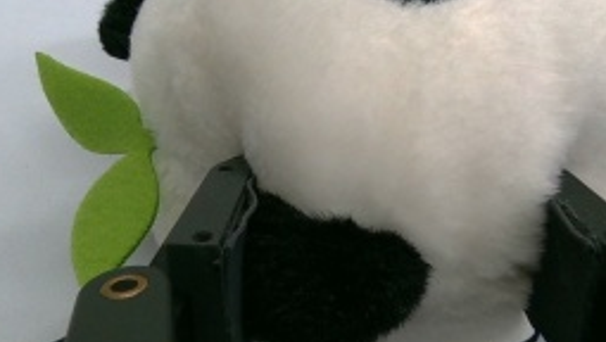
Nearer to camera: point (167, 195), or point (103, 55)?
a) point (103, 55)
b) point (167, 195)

b

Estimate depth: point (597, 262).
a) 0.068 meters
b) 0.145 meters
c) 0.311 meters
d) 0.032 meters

a

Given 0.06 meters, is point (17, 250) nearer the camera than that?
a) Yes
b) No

b

